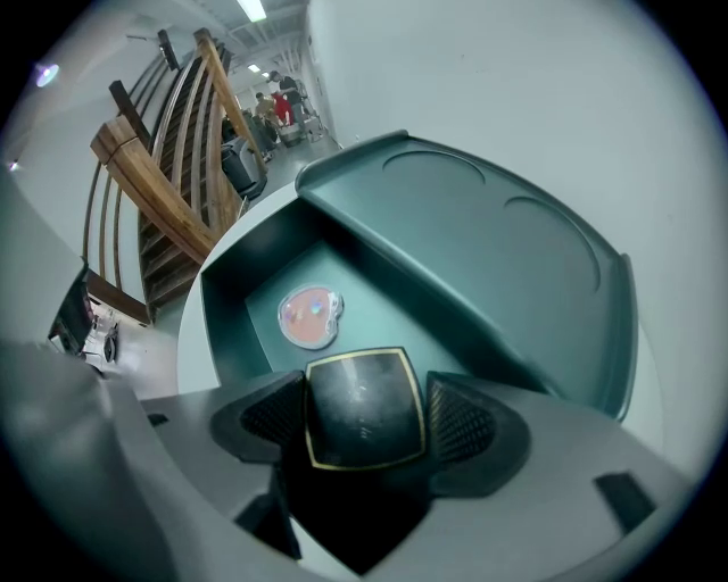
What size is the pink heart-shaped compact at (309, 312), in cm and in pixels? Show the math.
Actual size ≈ 5.1 cm
Opposite edges: (300, 347), (316, 286)
Size in pixels = √((316 − 300)² + (347 − 286)²) = 63 px
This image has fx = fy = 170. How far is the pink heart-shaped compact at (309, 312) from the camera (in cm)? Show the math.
Depth = focal length × actual size ÷ size in pixels = 170 × 5.1 ÷ 63 = 13.8 cm
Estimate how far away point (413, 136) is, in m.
0.141
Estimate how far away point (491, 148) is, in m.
0.268
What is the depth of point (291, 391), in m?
0.073
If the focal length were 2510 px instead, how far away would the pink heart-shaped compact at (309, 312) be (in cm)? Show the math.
Depth = focal length × actual size ÷ size in pixels = 2510 × 5.1 ÷ 63 = 203.2 cm
